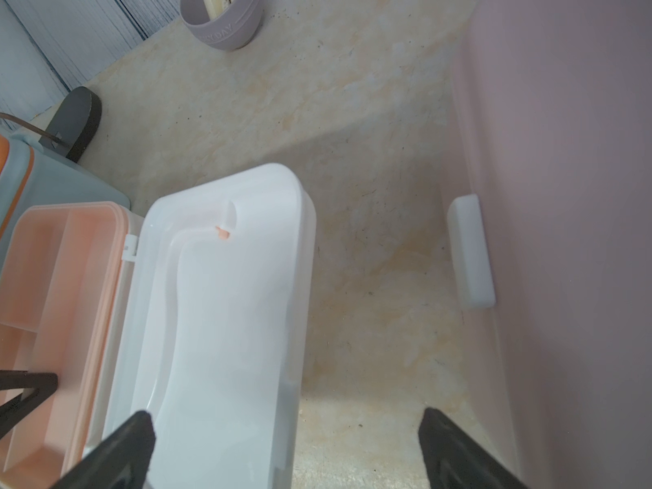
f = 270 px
How far is it from the fingertips to the pink kit @ <580, 212>?
Options: 10.8 centimetres | 21.7 centimetres | 86.5 centimetres | 43.3 centimetres
10.8 centimetres
